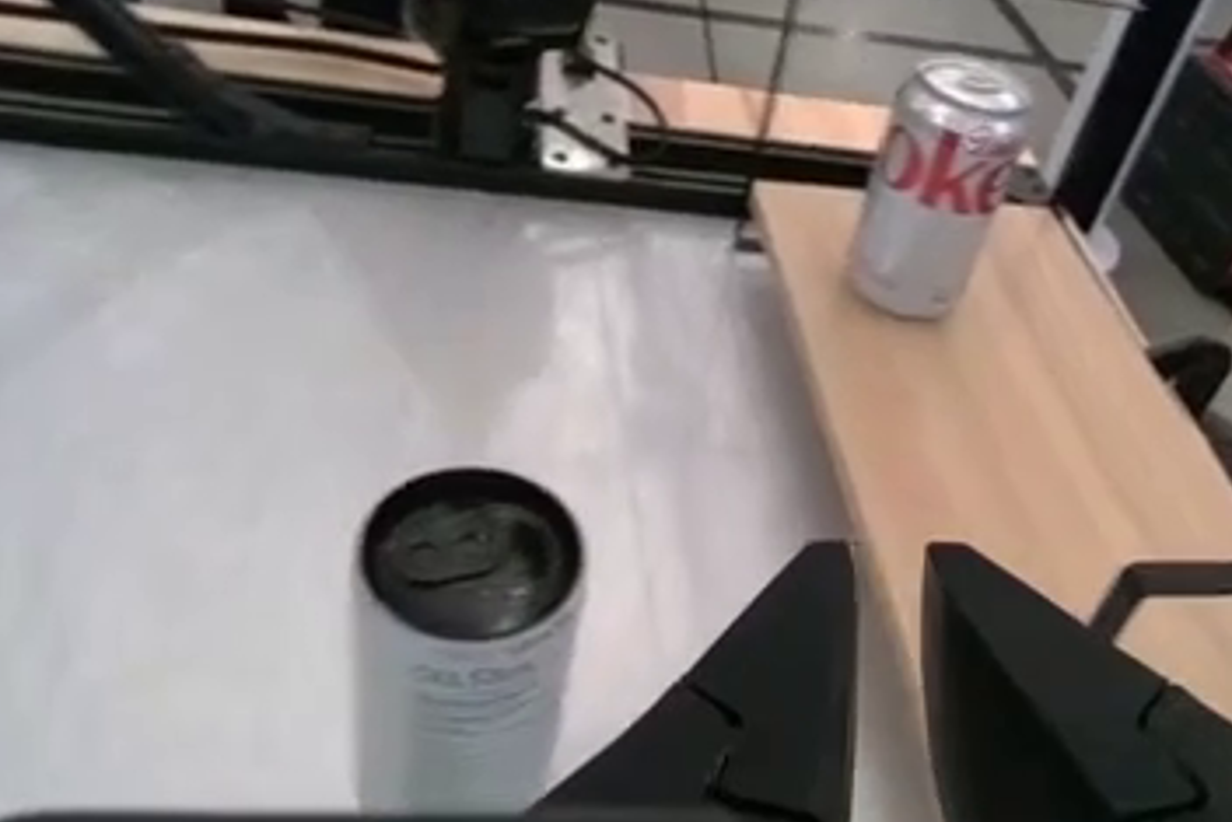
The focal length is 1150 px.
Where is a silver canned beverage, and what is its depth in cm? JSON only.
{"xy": [470, 543], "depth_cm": 28.4}
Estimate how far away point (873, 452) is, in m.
0.515
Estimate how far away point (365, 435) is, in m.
0.509
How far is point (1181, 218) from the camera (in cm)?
275.8
